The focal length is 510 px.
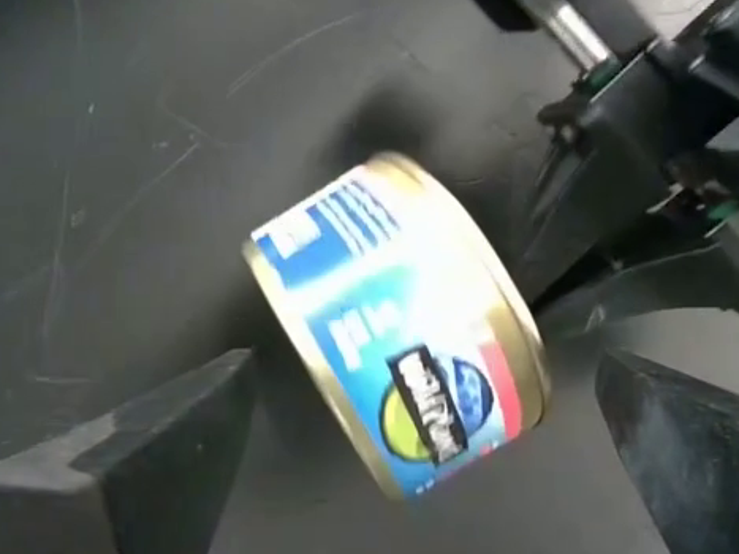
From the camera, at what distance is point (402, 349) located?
10.8 cm

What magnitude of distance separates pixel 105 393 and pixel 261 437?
52mm

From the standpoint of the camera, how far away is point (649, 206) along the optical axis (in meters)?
0.119

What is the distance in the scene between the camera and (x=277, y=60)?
0.613 ft

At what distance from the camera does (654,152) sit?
0.114 meters

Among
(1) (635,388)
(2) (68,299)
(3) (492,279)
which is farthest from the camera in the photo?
(2) (68,299)

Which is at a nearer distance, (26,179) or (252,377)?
(252,377)

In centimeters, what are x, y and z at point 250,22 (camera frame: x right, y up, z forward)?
(-4.3, 9.2, 18.6)

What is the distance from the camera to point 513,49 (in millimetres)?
209

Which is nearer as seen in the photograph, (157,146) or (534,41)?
(157,146)

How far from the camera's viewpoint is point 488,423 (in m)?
0.117

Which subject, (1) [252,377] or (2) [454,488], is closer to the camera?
(1) [252,377]

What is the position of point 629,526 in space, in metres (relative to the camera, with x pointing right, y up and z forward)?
(0.105, -0.101, 0.202)

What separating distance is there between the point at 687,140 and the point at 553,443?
128 millimetres

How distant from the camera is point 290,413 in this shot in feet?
0.578

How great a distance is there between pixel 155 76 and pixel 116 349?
0.093 meters

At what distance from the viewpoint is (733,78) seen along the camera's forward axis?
0.105 metres

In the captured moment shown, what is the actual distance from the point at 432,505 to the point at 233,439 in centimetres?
11.6

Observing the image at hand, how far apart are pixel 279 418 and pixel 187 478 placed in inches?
3.95

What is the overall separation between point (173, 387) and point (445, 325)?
55 millimetres

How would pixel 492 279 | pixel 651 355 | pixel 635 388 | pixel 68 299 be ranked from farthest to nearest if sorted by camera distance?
pixel 651 355, pixel 68 299, pixel 492 279, pixel 635 388

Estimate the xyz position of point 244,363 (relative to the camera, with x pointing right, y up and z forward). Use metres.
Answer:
(-0.024, -0.016, 0.099)

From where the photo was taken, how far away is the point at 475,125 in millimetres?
203
